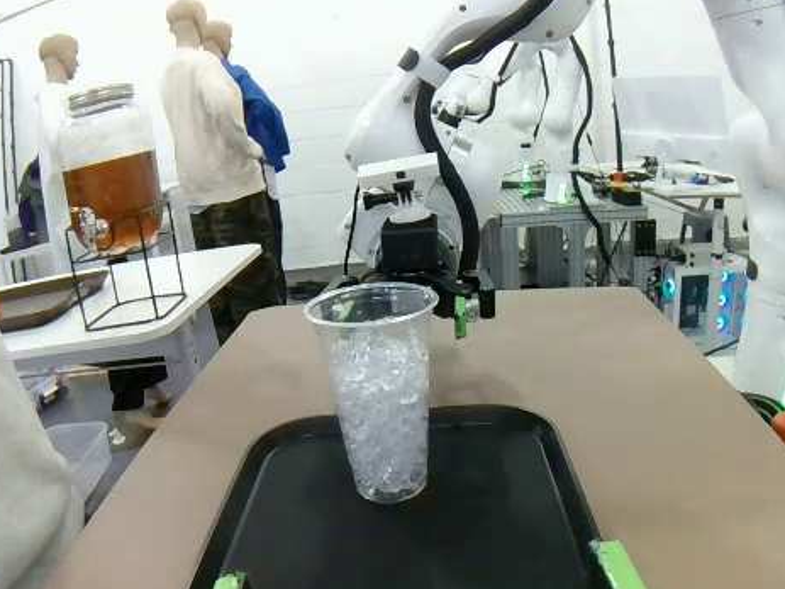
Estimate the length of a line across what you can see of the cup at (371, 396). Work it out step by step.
Real size ≈ 16.3 cm
Opposite edges: (371, 284), (371, 501)
Size in pixels = 501 − 284 = 217 px
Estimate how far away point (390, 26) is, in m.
3.388
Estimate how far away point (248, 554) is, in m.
0.412
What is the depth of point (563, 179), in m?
2.269
